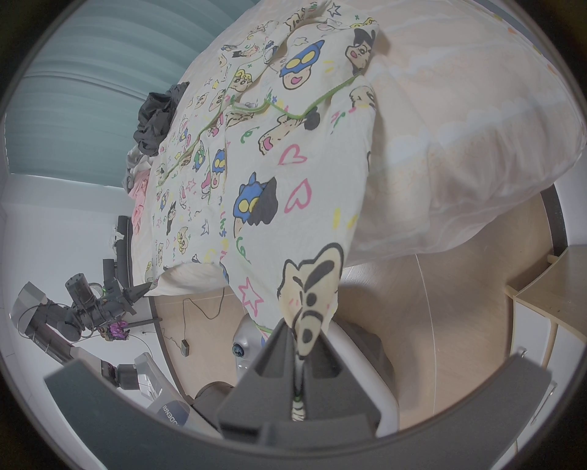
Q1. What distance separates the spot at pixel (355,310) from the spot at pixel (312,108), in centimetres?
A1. 53.6 centimetres

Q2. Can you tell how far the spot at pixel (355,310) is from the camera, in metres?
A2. 0.468 metres

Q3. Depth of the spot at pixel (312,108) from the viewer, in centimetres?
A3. 9.9 centimetres

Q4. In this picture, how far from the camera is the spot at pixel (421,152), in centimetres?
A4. 8.2 centimetres

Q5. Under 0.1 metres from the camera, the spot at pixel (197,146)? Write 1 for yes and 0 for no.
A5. 0

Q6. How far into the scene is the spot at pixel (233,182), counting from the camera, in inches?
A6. 5.5 inches

